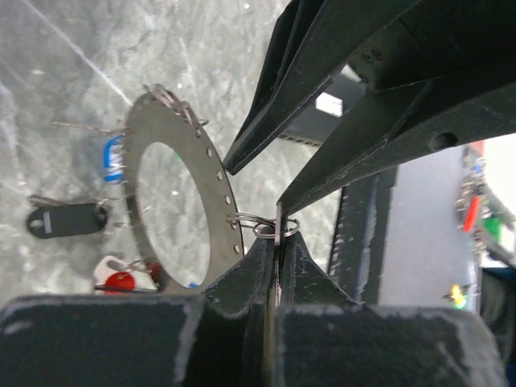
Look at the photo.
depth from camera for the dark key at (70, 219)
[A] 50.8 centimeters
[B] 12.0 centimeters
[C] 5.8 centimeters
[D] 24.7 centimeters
[D]
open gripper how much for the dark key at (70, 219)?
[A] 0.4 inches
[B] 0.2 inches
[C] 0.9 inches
[C]
